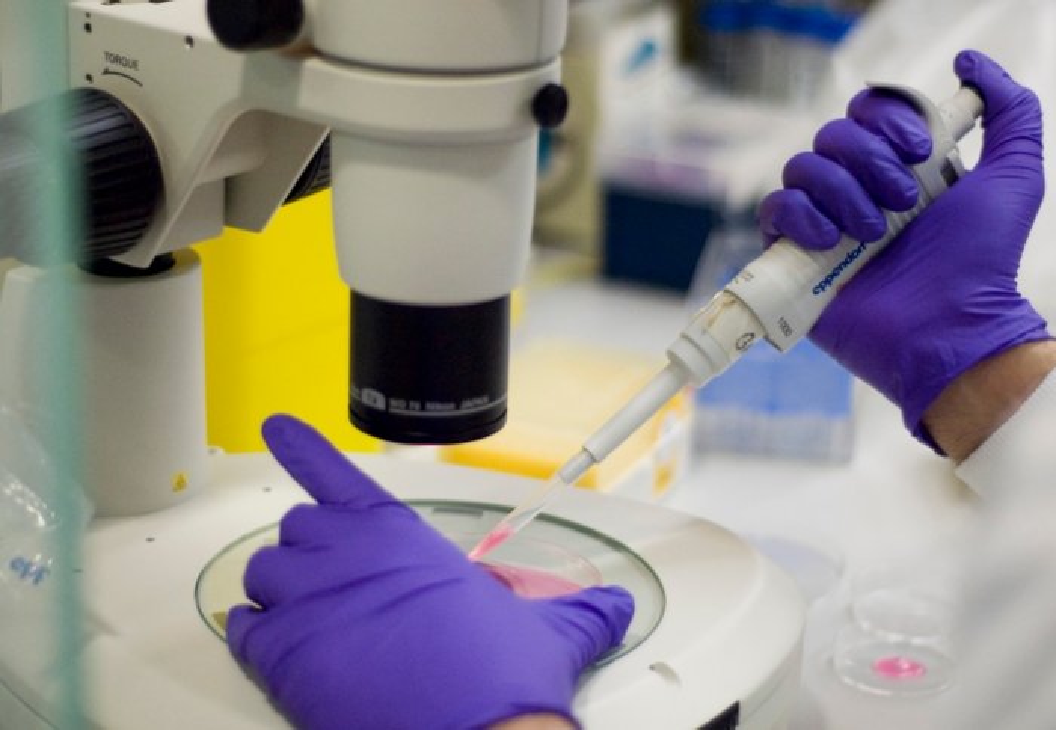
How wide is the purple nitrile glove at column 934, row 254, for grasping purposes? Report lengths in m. 0.107
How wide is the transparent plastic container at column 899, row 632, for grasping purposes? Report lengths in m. 0.060
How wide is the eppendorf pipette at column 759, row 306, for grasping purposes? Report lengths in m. 0.035
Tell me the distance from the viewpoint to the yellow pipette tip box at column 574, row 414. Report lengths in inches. 48.3
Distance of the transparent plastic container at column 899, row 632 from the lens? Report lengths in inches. 42.5
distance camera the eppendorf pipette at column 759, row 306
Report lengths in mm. 933
